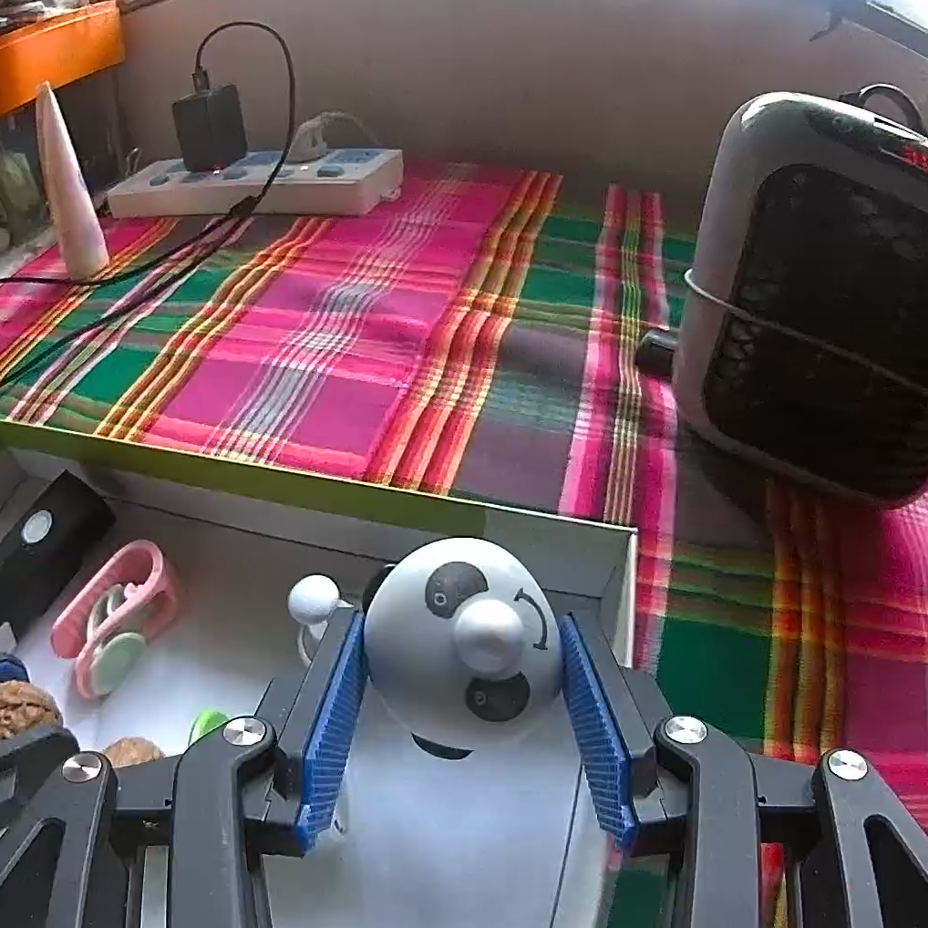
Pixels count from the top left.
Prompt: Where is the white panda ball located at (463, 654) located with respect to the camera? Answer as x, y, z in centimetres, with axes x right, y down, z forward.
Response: (0.1, 3.3, 10.4)

